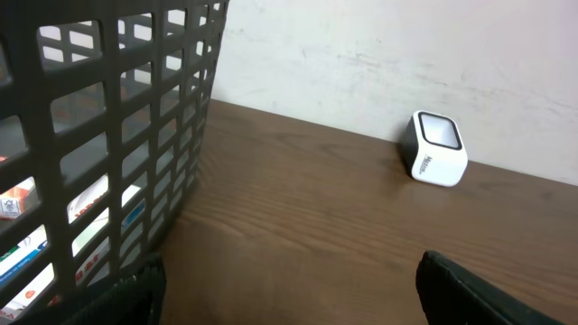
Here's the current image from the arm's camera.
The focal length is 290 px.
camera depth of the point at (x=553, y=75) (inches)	21
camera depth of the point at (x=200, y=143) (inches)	12
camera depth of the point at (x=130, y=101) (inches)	6
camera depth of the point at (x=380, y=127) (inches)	23
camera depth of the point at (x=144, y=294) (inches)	3
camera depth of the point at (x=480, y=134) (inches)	23
